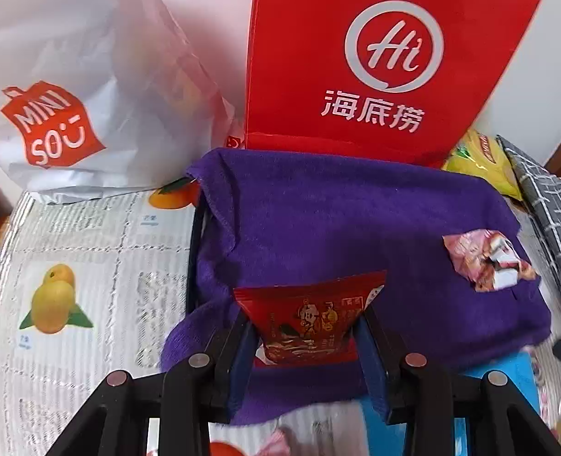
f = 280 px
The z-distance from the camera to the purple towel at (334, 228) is 0.253 meters.
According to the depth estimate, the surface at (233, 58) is 0.282 meters from the camera.
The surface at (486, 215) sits 0.273 meters from the camera.
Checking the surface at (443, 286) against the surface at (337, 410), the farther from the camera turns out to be the surface at (443, 286).
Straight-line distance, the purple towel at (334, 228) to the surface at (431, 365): 0.192 meters.
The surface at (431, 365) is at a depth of 0.065 meters.
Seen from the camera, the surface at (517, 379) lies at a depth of 0.123 meters.
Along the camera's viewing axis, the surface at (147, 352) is 0.175 meters out.
